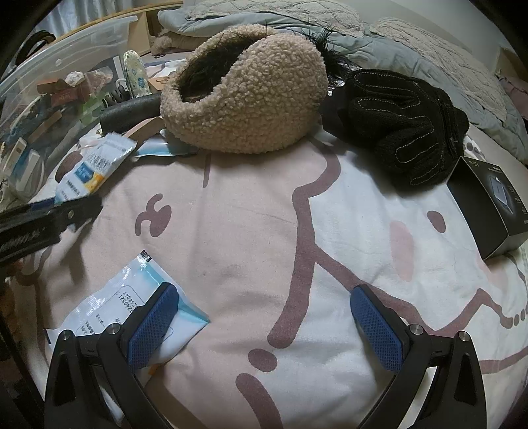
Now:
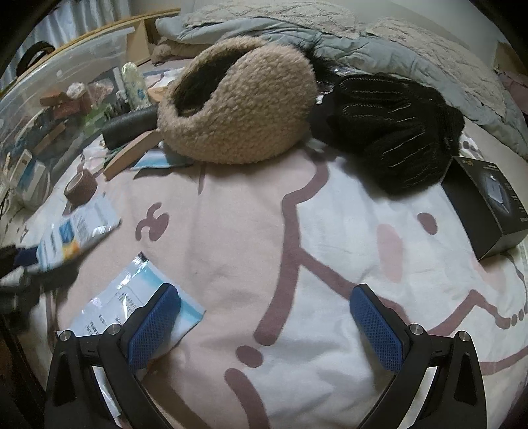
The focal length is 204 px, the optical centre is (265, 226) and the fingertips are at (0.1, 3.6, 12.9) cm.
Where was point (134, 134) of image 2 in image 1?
[133, 123]
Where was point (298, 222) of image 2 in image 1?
[311, 217]
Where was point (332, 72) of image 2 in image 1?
[343, 66]
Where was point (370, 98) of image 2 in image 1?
[382, 93]
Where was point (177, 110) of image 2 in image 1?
[182, 96]
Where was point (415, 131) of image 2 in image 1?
[424, 129]
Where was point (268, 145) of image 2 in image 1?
[279, 134]
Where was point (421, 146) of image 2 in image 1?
[431, 145]
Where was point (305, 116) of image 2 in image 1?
[316, 107]
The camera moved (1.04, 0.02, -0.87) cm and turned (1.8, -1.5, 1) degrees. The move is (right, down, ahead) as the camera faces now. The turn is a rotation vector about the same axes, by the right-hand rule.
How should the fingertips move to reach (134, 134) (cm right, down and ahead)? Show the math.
Match in image 1: (133, 123)
Lens distortion: too large to triangulate
Depth by eye ≈ 22.5 cm
Right of the camera ≈ -18.8 cm
Down from the camera ≈ -13.1 cm
From the fingertips = (right, down, depth) − fingertips = (-18.8, -13.1, 22.5) − (0.1, 3.6, 12.9) = (-18.9, -16.7, 9.6) cm
Between the fingers? no
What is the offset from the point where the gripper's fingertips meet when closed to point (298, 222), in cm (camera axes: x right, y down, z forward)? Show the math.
Match in image 1: (311, 217)
Lens distortion: small
Corrected for the turn = (311, 217) rotated by (-1.8, 1.5, -1) degrees = (316, 223)
Disparity in x = 316 − 298 = 18 px
Pixels from centre = 316 − 265 = 51 px
Depth = (focal length × move right − pixels from centre × move ahead) ÷ disparity = (204 × 1.04 − 51 × (-0.87)) ÷ 18 = (212.16 − (-44.37)) ÷ 18 = 256.53 ÷ 18 = 14.3 cm
Right of the camera = (x − centre x) × depth ÷ focal length = (298 − 265) × 14.3 ÷ 204 = 2.3 cm
Down from the camera = (y − centre y) × depth ÷ focal length = (222 − 226) × 14.3 ÷ 204 = -0.3 cm
From the fingertips = (right, down, depth) − fingertips = (2.3, -0.3, 14.3) − (0.1, 3.6, 12.9) = (2.2, -3.9, 1.4) cm
Between the fingers? no
